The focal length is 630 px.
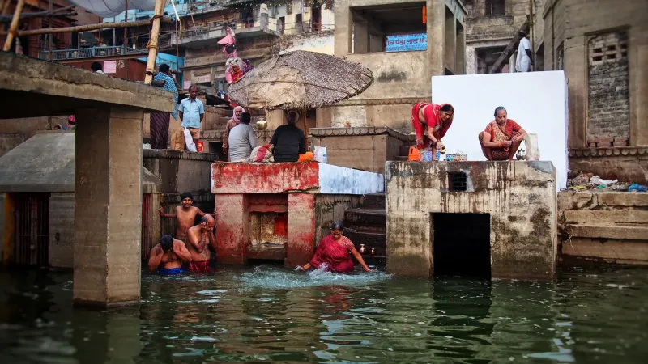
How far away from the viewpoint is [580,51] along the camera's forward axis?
46.5 ft

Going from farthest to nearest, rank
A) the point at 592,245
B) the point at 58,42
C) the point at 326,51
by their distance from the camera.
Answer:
1. the point at 326,51
2. the point at 58,42
3. the point at 592,245

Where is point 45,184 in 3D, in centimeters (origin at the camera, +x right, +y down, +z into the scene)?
(-444, 5, 1009)

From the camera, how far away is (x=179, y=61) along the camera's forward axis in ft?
125

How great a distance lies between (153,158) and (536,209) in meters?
6.62

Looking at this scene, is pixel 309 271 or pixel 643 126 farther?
pixel 643 126

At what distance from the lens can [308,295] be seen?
819 centimetres

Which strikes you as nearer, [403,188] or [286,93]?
[403,188]

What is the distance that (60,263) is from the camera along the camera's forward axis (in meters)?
10.1

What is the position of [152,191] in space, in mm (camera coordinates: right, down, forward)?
(-2910, 158, 10742)

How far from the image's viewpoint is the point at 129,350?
221 inches

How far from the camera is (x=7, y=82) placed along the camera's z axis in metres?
5.43

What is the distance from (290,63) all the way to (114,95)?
569 centimetres

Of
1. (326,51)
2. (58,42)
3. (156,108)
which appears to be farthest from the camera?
(326,51)

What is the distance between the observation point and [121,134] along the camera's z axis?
6.99m

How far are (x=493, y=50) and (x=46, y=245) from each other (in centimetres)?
2365

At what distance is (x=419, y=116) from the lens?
9891mm

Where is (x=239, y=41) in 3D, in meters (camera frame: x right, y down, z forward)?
(-4.83, -8.02, 36.09)

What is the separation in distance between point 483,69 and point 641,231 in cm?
2107

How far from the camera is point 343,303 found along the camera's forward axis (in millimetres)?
7688

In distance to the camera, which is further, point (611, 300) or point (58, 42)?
point (58, 42)

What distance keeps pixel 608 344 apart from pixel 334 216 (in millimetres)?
6205

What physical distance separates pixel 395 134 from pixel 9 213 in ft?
28.1
